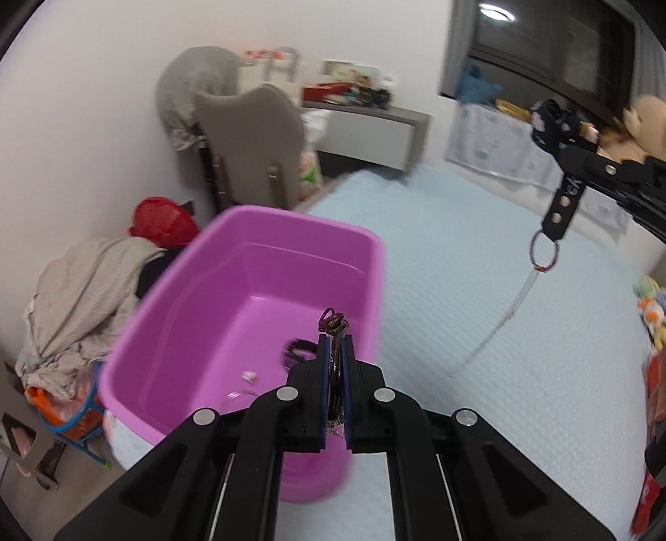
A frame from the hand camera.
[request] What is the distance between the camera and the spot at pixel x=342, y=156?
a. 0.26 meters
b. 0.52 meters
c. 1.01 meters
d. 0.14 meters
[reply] c
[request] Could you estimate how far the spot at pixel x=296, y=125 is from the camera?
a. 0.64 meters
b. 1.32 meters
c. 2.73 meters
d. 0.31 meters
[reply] a
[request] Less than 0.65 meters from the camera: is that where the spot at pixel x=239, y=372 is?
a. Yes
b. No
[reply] a
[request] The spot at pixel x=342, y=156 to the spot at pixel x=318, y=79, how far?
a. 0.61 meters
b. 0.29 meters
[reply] a
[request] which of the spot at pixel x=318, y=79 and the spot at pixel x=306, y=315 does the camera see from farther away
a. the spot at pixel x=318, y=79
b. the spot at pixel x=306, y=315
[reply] a
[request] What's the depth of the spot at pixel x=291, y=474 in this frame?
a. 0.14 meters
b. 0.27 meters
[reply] b
